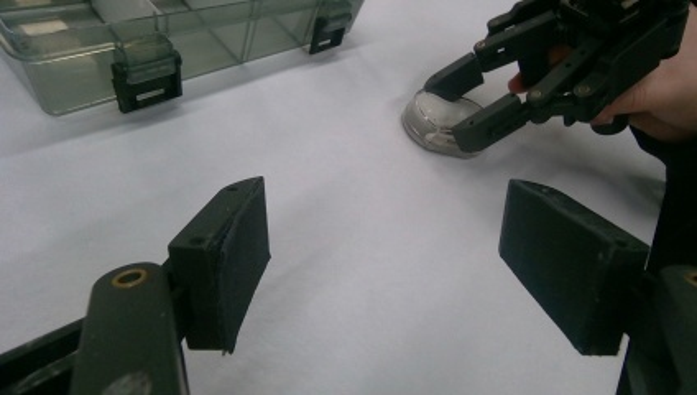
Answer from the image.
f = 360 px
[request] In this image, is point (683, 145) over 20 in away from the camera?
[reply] no
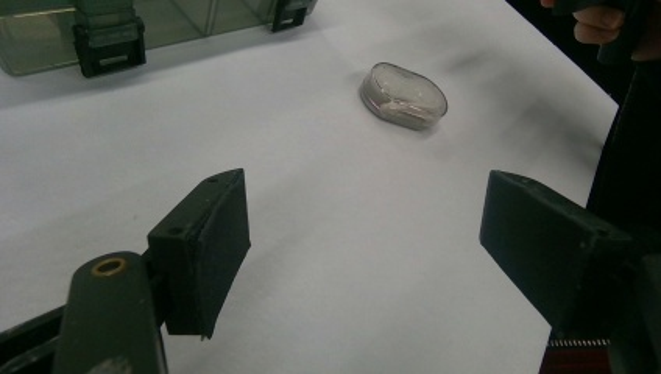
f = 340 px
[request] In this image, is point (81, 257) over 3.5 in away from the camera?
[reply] yes
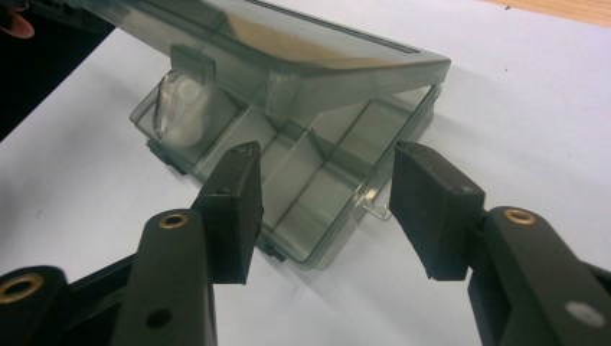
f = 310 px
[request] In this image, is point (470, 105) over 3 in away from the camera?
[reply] yes
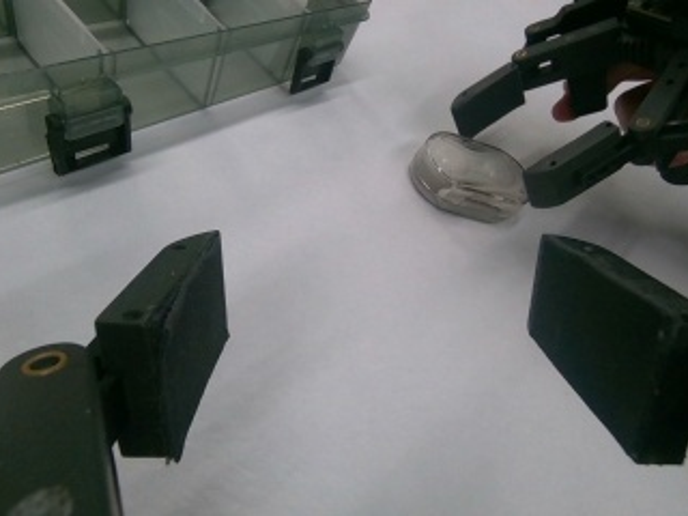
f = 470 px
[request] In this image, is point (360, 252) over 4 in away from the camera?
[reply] yes
